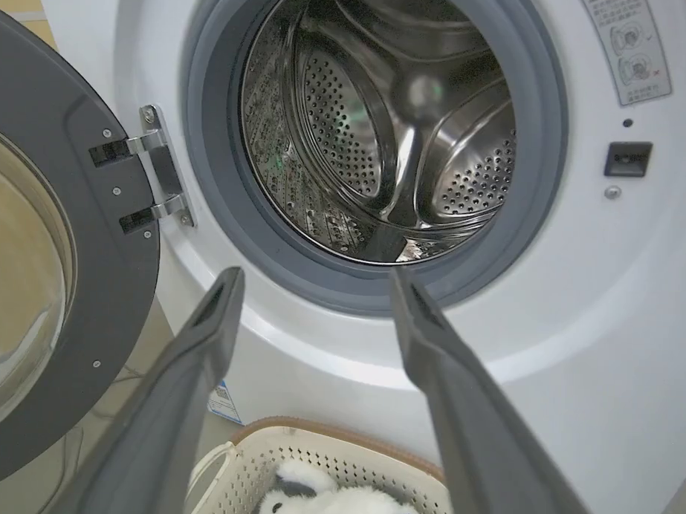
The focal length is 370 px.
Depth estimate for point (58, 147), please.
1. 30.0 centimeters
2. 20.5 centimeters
1. 30.0 centimeters

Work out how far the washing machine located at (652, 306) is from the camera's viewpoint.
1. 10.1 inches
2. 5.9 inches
1. 10.1 inches

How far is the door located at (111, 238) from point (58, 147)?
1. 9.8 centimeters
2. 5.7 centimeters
1. 9.8 centimeters

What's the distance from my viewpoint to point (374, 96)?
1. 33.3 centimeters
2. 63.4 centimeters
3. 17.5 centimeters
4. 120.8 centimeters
2. 63.4 centimeters

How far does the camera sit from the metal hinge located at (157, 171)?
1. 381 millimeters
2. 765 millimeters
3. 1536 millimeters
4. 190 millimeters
1. 381 millimeters

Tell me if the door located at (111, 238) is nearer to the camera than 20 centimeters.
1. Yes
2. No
2. No

